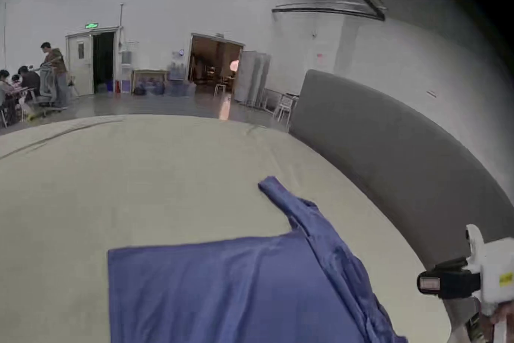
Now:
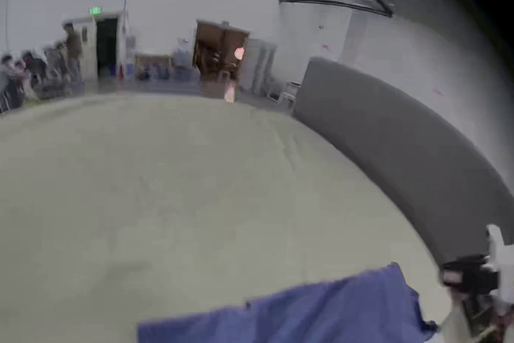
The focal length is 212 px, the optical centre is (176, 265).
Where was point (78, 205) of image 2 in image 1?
[52, 262]
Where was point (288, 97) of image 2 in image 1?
[284, 108]
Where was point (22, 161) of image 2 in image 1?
[1, 199]
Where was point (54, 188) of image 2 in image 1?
[29, 238]
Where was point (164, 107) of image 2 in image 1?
[153, 129]
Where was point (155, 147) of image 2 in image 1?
[140, 182]
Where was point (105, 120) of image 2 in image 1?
[90, 148]
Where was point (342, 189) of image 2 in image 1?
[345, 217]
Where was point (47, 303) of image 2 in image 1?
out of view
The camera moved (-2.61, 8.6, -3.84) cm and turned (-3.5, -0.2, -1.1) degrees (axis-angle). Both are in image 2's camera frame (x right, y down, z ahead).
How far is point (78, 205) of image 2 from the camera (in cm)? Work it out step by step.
In image 1: (52, 262)
Lens distortion: too large to triangulate
Depth ≈ 36.6 cm
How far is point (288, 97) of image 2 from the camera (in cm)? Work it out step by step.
In image 1: (284, 108)
Lens distortion: too large to triangulate
Depth ≈ 386.6 cm
